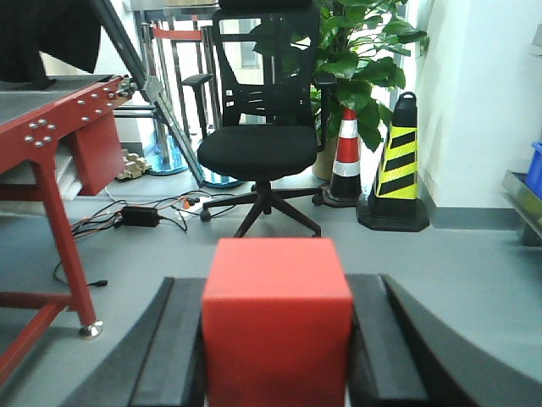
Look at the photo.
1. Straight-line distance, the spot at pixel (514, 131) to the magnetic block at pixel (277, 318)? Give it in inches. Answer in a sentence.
Taking depth into account, the spot at pixel (514, 131) and the magnetic block at pixel (277, 318) are 74.5 in apart.
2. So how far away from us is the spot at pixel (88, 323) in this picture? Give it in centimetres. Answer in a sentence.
The camera is separated from the spot at pixel (88, 323) by 140.2 cm.
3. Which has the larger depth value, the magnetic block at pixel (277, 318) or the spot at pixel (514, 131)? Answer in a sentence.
As for the magnetic block at pixel (277, 318) and the spot at pixel (514, 131), the farther away is the spot at pixel (514, 131).
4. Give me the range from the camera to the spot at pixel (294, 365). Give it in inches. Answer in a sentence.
Seen from the camera, the spot at pixel (294, 365) lies at a depth of 3.4 in.
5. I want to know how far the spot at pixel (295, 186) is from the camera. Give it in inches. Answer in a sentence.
The spot at pixel (295, 186) is at a depth of 93.2 in.
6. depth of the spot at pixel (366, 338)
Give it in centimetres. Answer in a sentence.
The range from the camera to the spot at pixel (366, 338) is 7.9 cm.
